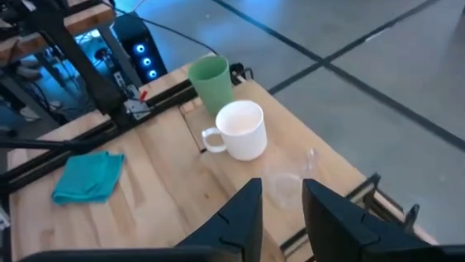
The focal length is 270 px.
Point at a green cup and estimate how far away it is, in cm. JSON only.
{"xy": [219, 96], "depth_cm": 54.3}
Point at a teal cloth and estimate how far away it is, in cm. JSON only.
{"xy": [92, 169], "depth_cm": 74.1}
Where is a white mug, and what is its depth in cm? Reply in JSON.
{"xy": [239, 120], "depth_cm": 49.2}
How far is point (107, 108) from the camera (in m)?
0.77
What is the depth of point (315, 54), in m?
2.44
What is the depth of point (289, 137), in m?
0.56
